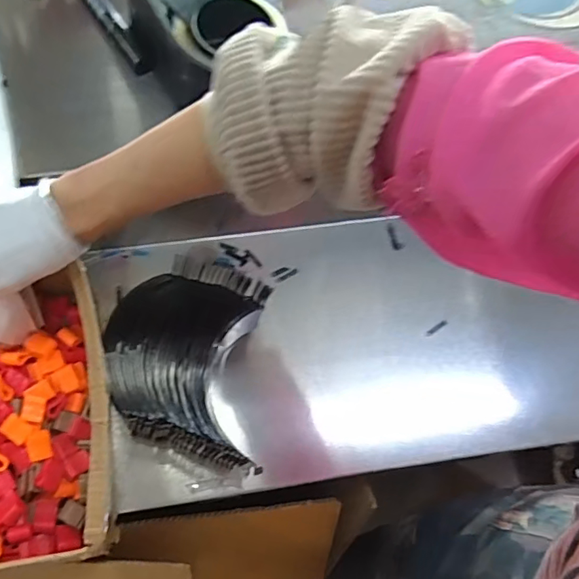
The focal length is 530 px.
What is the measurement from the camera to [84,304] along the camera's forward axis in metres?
0.43

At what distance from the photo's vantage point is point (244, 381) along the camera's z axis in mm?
595

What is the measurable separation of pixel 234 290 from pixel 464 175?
30.0 cm

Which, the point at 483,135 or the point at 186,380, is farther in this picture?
the point at 186,380

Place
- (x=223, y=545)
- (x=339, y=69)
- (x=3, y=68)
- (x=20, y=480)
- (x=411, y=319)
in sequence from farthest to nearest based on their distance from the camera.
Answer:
1. (x=411, y=319)
2. (x=223, y=545)
3. (x=3, y=68)
4. (x=20, y=480)
5. (x=339, y=69)

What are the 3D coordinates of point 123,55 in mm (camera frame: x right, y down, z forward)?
(-169, -230, 538)

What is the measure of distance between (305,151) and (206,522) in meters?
0.40

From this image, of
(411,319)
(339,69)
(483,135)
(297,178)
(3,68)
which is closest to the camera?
(483,135)

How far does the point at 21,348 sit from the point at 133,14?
0.35 metres

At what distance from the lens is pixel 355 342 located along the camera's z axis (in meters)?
0.63

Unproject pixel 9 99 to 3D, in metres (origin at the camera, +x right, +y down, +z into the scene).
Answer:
(-0.268, -0.180, 0.490)

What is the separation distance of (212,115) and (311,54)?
65 mm

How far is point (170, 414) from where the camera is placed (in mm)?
508

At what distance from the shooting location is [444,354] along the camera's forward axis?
0.65 meters

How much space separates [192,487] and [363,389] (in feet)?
0.77

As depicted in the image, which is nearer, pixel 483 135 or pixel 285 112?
pixel 483 135

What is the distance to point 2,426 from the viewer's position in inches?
17.35

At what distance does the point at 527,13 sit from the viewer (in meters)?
0.69

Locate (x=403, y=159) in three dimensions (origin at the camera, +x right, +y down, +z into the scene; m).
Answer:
(0.056, -0.065, 0.305)

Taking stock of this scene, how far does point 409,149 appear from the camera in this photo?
0.30 metres

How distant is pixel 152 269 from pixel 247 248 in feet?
0.38

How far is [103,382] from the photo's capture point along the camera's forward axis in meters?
0.41

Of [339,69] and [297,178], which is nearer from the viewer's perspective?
[339,69]
